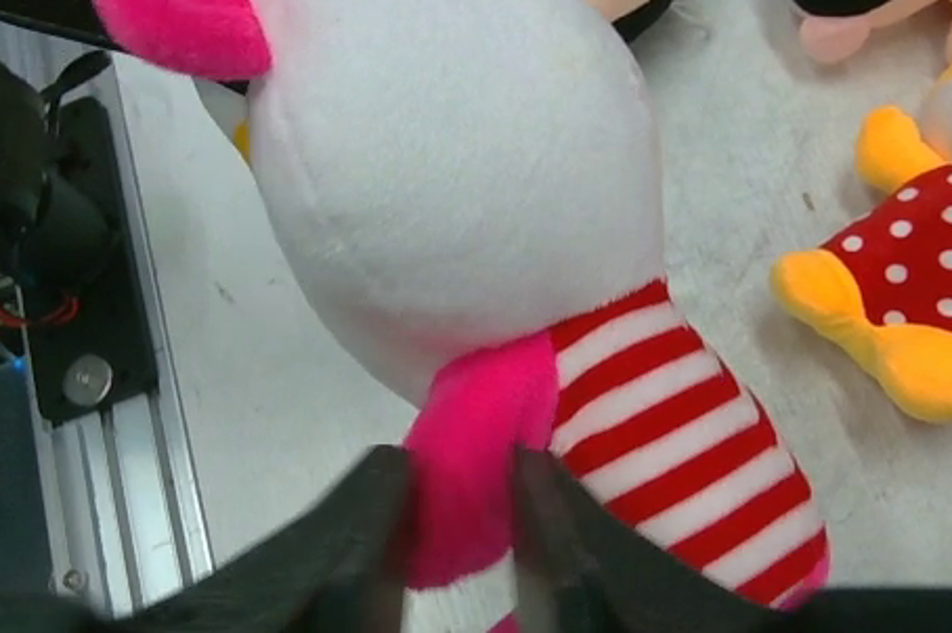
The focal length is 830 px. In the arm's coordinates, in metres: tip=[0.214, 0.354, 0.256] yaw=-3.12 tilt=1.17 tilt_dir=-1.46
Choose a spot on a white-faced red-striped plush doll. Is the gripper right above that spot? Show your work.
White-faced red-striped plush doll: pixel (456, 141)
Spot straight below the gripper: (447, 453)
Error right in the image ≈ 0.008 m
Error up in the image ≈ 0.045 m
Image right, in the arm's axes = (cos(yaw), sin(yaw)) = (cos(-3.12), sin(-3.12)) = (-1.000, -0.022)
Image up, in the arm's axes = (-sin(yaw), cos(yaw)) = (0.022, -1.000)
Move = error right · image right + error up · image up = 0.008 · (-1.000, -0.022) + 0.045 · (0.022, -1.000) = (-0.007, -0.045) m
Target = tip + move = (0.214, 0.354) + (-0.007, -0.045) = (0.207, 0.309) m
Distance to move = √((-0.007)² + (-0.045)²) = 0.046 m
Lined up (within 0.02 m)? 0.046 ≥ 0.02, so no
